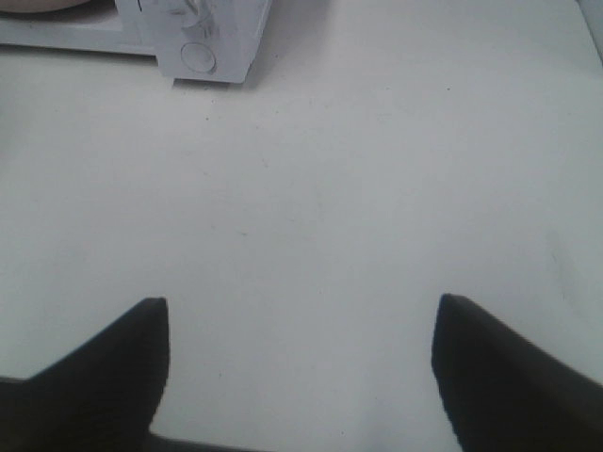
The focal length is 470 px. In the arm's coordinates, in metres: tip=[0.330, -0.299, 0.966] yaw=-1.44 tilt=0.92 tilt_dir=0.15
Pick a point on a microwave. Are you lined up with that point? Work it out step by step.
Microwave: pixel (200, 40)
Where the gripper would land, going straight down: (298, 438)
Gap right in the picture ≈ -0.097 m
Gap up in the picture ≈ 0.358 m
Picture right, in the arm's axes = (cos(yaw), sin(yaw)) = (cos(-1.44), sin(-1.44)) = (0.130, -0.991)
Picture up, in the arm's axes = (-sin(yaw), cos(yaw)) = (0.991, 0.130)
Move = gap right · picture right + gap up · picture up = -0.097 · (0.130, -0.991) + 0.358 · (0.991, 0.130) = (0.342, 0.143) m
New position = tip + move = (0.330, -0.299) + (0.342, 0.143) = (0.672, -0.156) m
Distance to move = √(0.342² + 0.143²) = 0.371 m
Lined up (within 0.02 m)? 0.371 ≥ 0.02, so no
